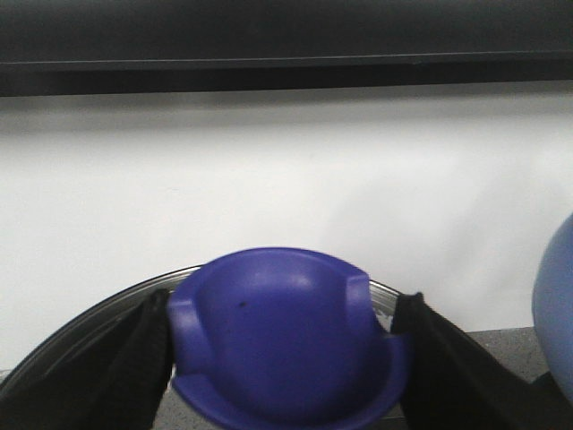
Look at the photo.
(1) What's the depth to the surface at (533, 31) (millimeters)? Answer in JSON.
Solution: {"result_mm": 324}
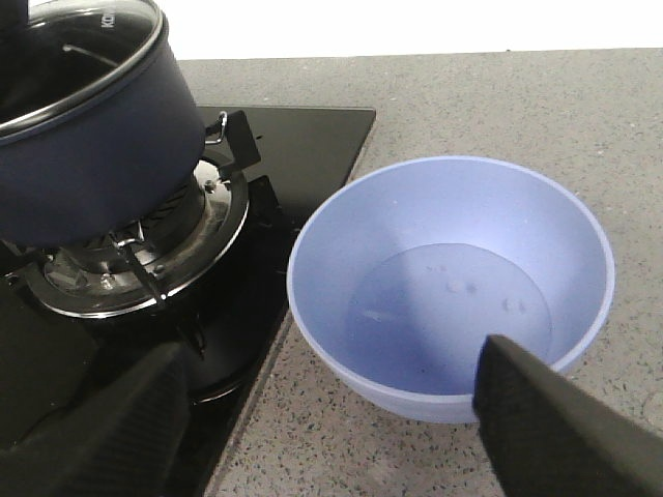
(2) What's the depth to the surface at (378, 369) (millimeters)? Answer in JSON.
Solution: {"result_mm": 271}
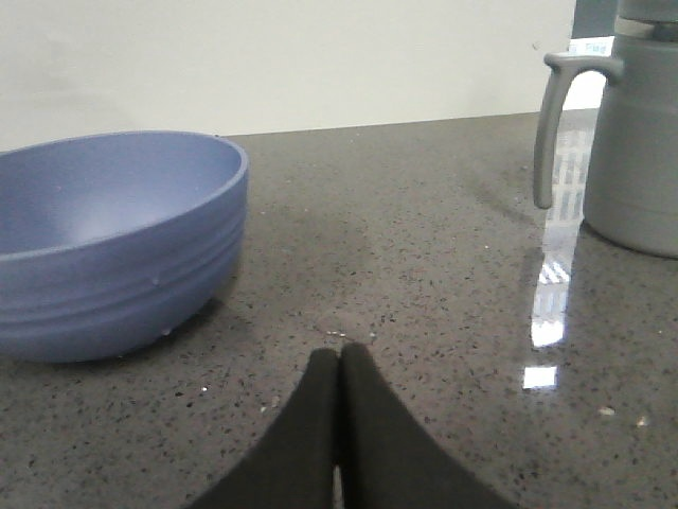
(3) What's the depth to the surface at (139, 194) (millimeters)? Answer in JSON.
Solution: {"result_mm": 313}
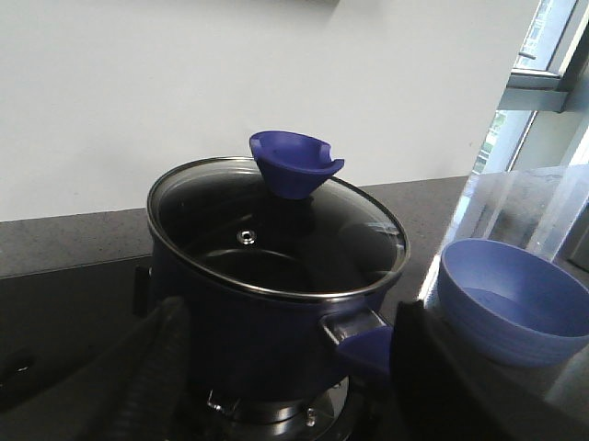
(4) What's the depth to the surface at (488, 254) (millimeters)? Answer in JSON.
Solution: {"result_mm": 498}
